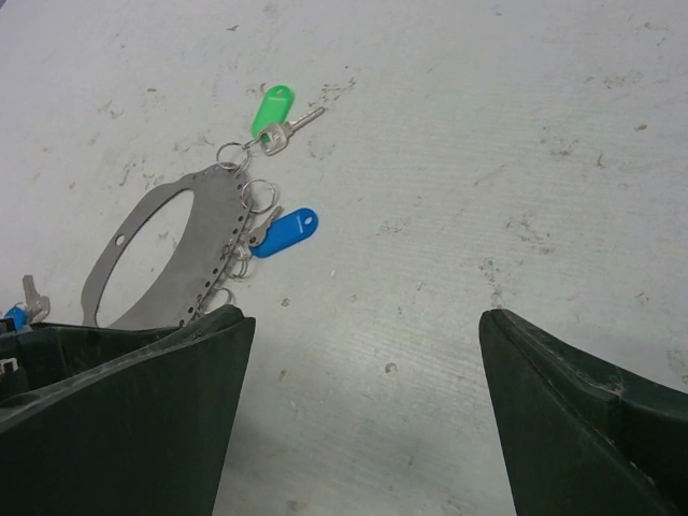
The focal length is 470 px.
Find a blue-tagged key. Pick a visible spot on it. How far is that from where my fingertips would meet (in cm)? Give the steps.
Where the fingertips would meet: at (363, 314), depth ≈ 14.9 cm
Blue-tagged key: at (291, 228), depth ≈ 29.8 cm
Ahead = object depth − fingertip depth = 29.8 − 14.9 = 14.9 cm
Right of the fingertips ≈ -4.9 cm
Down from the fingertips ≈ -3.7 cm
Straight-line distance = √(ahead² + right² + down²) = √(14.9² + (-4.9)² + (-3.7)²) = 16.1 cm
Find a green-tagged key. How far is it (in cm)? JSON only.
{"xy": [276, 104], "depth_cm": 34.6}
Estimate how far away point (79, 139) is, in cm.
42.9
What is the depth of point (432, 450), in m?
0.217
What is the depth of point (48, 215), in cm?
39.7
